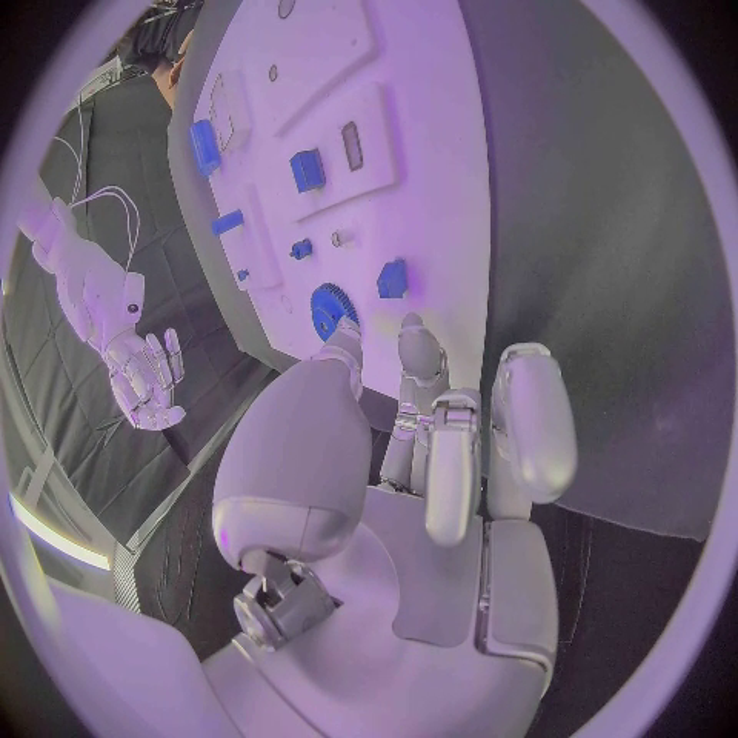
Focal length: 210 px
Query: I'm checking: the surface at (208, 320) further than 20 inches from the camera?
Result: Yep
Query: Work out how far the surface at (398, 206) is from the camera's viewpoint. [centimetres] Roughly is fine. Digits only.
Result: 12
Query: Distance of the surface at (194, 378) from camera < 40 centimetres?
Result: Nope
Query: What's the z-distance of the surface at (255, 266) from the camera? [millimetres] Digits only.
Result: 249
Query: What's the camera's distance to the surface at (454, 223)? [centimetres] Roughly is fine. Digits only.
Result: 10
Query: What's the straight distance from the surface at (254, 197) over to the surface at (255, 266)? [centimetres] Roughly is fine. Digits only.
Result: 8
